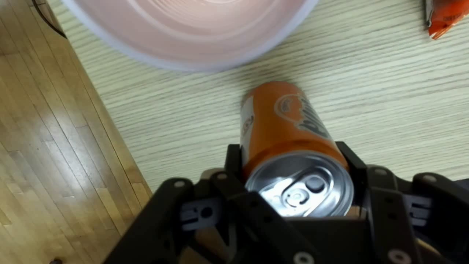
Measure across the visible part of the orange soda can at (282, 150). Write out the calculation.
Actual size ≈ 4.7 cm
Edges: (241, 155), (336, 145)
Size in the image = √((336 − 241)² + (155 − 145)²) = 96 px
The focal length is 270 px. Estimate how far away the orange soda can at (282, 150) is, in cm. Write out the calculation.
Depth = focal length × actual size / size in the image = 270 × 4.7 / 96 = 13.2 cm
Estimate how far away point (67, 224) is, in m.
1.385
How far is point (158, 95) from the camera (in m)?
0.225
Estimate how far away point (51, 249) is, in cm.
148.6
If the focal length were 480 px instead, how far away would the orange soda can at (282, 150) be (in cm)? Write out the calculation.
Depth = focal length × actual size / size in the image = 480 × 4.7 / 96 = 23.5 cm
